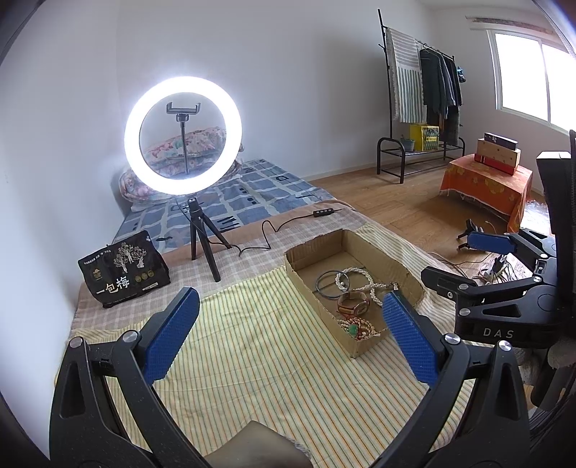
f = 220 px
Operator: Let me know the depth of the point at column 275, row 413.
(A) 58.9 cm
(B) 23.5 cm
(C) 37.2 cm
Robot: (B)
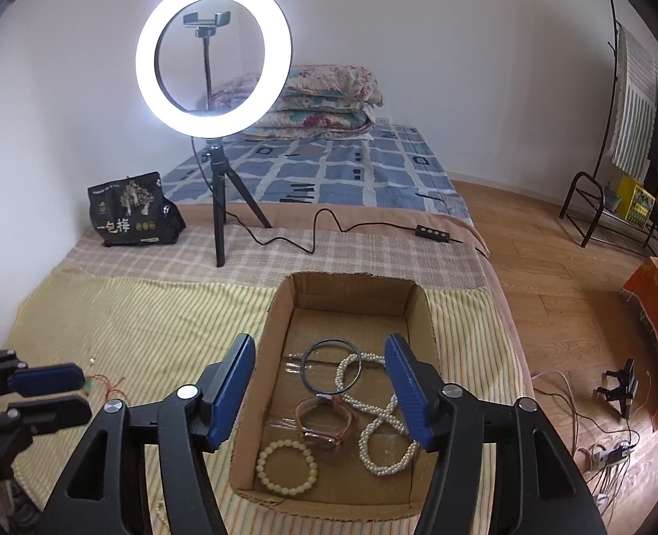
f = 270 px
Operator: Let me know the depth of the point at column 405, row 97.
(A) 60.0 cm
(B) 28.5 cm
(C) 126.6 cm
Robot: (C)
